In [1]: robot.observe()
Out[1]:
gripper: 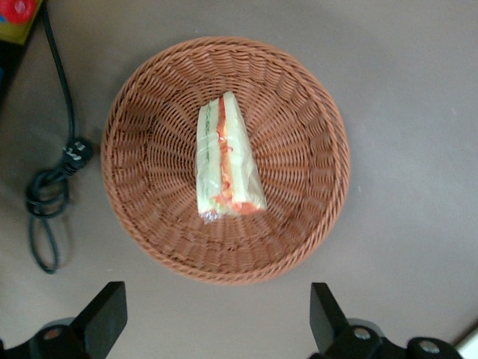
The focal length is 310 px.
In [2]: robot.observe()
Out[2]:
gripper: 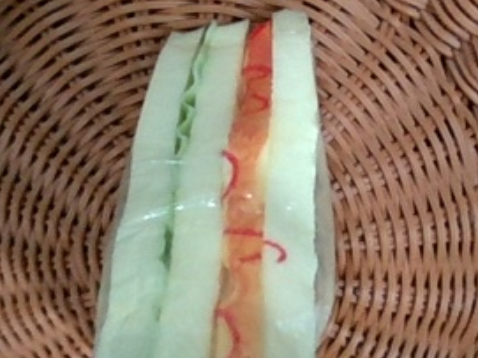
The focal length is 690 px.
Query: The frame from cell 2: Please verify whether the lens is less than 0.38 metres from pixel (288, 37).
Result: yes
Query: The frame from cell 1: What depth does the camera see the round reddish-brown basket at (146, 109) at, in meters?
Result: about 0.391 metres
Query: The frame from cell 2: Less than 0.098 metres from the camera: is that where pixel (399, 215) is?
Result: no
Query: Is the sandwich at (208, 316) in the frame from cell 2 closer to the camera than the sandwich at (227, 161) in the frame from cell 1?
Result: yes
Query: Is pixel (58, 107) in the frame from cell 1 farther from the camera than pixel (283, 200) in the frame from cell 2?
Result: yes
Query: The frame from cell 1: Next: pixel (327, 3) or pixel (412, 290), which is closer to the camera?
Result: pixel (327, 3)
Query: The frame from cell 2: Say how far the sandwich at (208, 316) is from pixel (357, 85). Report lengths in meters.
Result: about 0.111 metres
